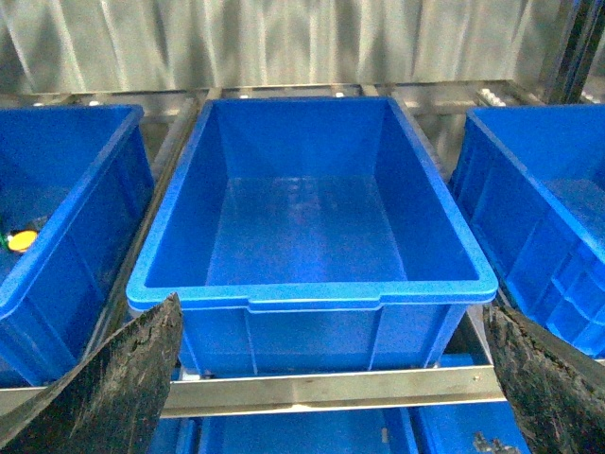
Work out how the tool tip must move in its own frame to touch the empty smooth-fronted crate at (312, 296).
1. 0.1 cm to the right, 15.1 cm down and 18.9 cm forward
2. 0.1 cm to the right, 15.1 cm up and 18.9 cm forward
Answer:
1. 0.1 cm to the right, 15.1 cm down and 18.9 cm forward
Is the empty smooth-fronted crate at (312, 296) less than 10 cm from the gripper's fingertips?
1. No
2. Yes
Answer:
1. No
